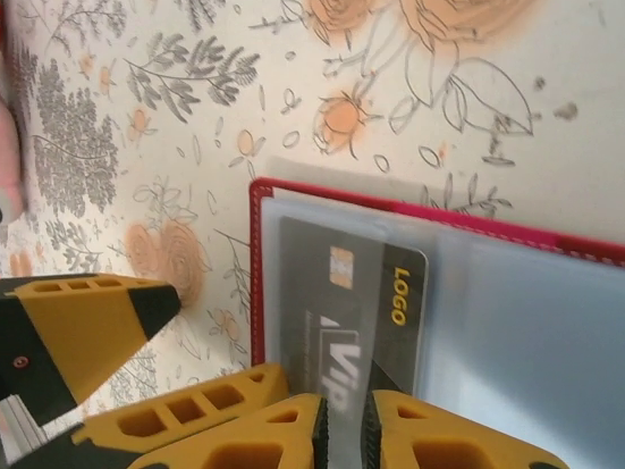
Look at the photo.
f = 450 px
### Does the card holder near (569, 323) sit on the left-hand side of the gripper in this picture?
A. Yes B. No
B

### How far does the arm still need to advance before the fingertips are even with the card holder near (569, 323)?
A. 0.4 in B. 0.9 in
A

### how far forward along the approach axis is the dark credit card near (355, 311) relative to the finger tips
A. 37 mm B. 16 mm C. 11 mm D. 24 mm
A

